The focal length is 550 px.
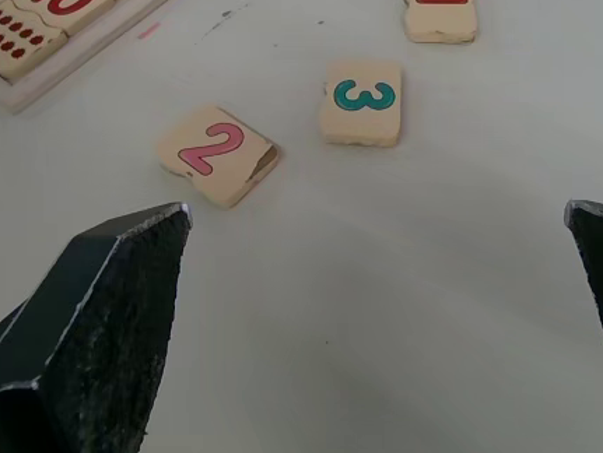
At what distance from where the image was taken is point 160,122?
189 mm

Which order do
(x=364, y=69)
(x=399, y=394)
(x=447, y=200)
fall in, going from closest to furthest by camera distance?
1. (x=399, y=394)
2. (x=447, y=200)
3. (x=364, y=69)

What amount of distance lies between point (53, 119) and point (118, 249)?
0.461ft

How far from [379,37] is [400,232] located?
8.7 cm

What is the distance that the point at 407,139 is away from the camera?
0.181 meters

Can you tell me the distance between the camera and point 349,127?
17.9 centimetres

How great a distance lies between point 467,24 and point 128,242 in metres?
0.172

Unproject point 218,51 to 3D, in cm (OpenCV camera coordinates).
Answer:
(-3.2, -6.7, 20.6)

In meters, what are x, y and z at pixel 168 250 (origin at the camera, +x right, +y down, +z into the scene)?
(-0.022, 0.004, 0.092)

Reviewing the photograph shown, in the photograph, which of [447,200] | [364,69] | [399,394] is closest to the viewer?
[399,394]

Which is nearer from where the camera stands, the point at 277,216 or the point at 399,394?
the point at 399,394

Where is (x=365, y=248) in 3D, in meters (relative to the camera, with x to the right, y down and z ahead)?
(0.019, 0.006, 0.161)

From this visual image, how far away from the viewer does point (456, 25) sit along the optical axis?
0.201 meters

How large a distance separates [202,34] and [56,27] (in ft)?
0.186

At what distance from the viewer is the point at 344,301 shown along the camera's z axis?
5.98 inches

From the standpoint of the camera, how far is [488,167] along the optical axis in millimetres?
173

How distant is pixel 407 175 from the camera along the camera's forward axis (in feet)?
0.568

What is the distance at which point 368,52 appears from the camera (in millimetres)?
202

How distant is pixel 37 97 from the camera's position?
0.198m

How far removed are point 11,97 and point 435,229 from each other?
156 millimetres

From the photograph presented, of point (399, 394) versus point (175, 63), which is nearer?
point (399, 394)

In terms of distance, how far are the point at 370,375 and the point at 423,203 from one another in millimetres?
56

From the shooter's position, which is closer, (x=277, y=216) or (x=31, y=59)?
(x=277, y=216)
